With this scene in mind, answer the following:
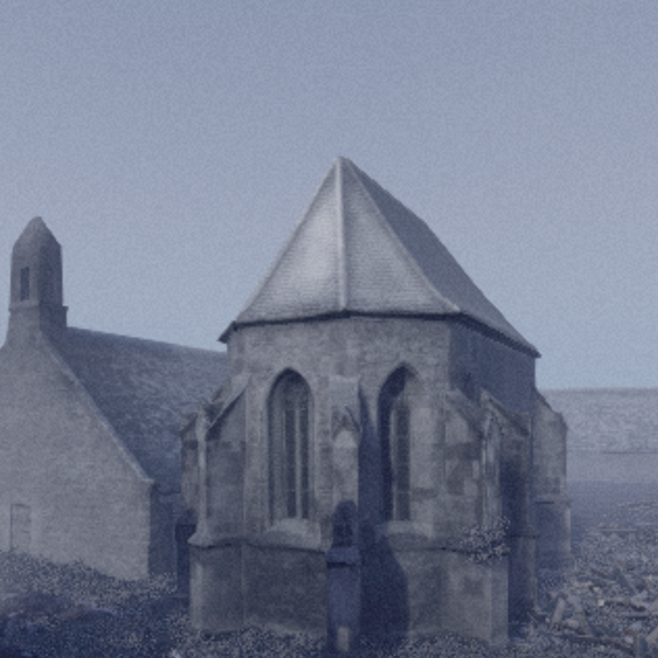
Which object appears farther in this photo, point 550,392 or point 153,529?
point 550,392

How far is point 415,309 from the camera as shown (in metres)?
15.7

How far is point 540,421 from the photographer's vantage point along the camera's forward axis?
24.3 metres

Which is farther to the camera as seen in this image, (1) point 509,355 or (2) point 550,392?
(2) point 550,392

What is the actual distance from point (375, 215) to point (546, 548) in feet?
45.0

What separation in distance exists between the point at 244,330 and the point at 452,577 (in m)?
7.48

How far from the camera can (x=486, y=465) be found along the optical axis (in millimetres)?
14687

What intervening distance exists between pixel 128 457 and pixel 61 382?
4325 millimetres

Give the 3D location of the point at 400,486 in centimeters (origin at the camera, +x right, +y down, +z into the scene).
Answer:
(163, 375, 1551)

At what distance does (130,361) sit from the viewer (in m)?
27.9

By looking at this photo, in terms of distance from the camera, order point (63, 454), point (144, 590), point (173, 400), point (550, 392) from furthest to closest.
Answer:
1. point (550, 392)
2. point (173, 400)
3. point (63, 454)
4. point (144, 590)

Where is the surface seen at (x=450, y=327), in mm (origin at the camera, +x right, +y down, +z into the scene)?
(2771, 90, 16190)

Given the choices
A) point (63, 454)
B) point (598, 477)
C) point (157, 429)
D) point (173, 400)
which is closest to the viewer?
point (63, 454)

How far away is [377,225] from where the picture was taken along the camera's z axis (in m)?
17.5

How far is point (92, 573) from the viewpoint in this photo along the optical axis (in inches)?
810

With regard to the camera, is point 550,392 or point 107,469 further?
point 550,392

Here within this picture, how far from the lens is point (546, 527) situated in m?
23.7

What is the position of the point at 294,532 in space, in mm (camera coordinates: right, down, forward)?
(-825, 4769, 15015)

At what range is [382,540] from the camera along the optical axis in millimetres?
14702

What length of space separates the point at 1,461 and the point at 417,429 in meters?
17.5

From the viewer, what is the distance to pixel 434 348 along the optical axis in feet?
51.8

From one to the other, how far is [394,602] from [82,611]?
7794mm

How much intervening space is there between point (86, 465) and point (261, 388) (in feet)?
32.8
